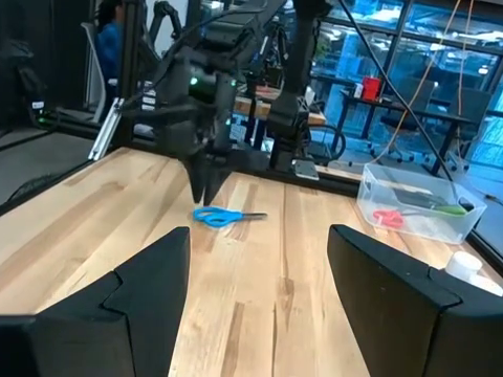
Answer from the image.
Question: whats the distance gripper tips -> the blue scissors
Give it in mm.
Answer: about 434 mm

